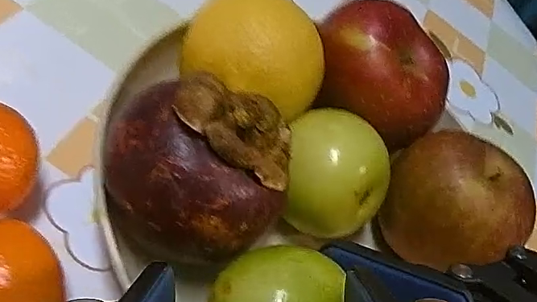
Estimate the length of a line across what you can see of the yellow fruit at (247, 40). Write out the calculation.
Physical size ≈ 5.2 cm
Edges: (194, 17), (322, 74)
Apparent size = √((322 - 194)² + (74 - 17)²) = 140 px
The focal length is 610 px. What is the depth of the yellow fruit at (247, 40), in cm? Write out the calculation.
Distance = focal length · physical size / apparent size = 610 · 5.2 / 140 = 22.7 cm
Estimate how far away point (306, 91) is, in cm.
22.0
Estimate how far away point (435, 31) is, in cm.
38.9
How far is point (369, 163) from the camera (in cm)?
20.9
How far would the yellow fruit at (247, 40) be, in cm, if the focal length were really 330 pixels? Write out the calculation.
Distance = focal length · physical size / apparent size = 330 · 5.2 / 140 = 12.3 cm
